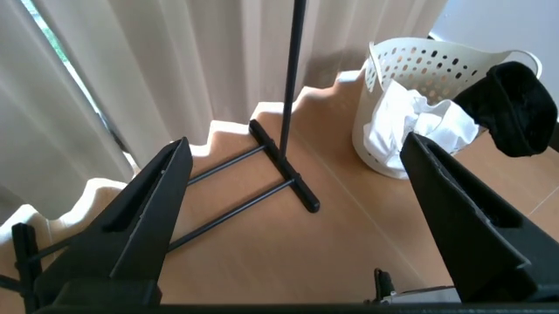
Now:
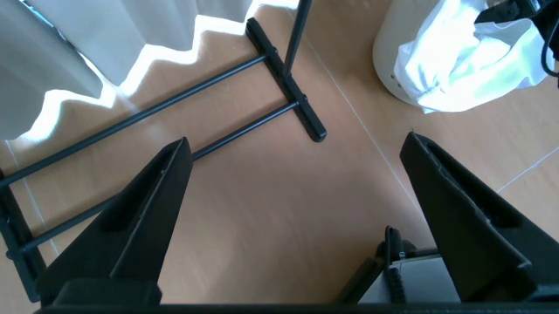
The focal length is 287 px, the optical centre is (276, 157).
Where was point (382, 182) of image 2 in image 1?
[376, 245]
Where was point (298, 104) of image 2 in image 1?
[293, 180]
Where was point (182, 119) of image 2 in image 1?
[196, 198]
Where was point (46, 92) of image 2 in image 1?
[89, 180]
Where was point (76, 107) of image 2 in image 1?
[108, 193]
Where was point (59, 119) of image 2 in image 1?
[93, 204]
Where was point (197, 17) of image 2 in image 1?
[212, 121]
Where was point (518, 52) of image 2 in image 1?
[448, 121]
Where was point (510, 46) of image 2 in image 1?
[441, 117]
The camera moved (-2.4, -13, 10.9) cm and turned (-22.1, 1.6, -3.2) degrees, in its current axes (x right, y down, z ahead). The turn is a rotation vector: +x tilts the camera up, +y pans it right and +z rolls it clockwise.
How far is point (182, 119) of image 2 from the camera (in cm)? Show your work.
In image 1: (196, 198)
Lens distortion: small
Corrected for the turn = (196, 198) rotated by (22.1, -1.6, 3.2) degrees = (186, 81)
Parallax in y = 81 - 119 = -38 px
Pixels from centre = 81 - 157 = -76 px
Depth = (focal length * move down - pixels from centre * move ahead) / parallax = (287 * (-13) - (-76) * 10.9) / (-38) = (-3731 - (-828.4)) / (-38) = -2902.6 / (-38) = 76.4 cm
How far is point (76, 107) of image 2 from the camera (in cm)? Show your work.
In image 1: (108, 193)
Lens distortion: small
Corrected for the turn = (108, 193) rotated by (22.1, -1.6, 3.2) degrees = (92, 70)
Parallax in y = 70 - 107 = -37 px
Pixels from centre = 70 - 157 = -87 px
Depth = (focal length * move down - pixels from centre * move ahead) / parallax = (287 * (-13) - (-87) * 10.9) / (-37) = (-3731 - (-948.3)) / (-37) = -2782.7 / (-37) = 75.2 cm
